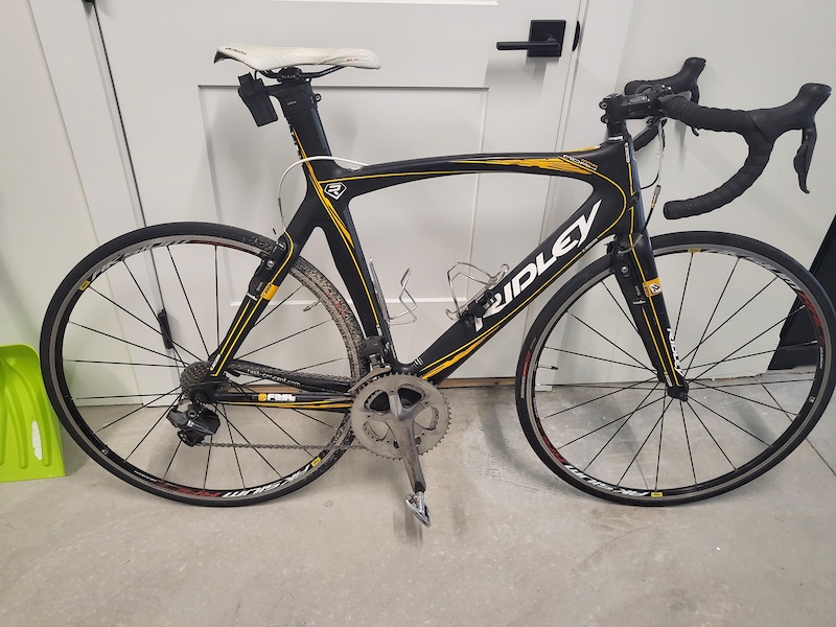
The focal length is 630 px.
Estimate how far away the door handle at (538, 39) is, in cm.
125.0
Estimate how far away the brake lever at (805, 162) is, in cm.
95.4
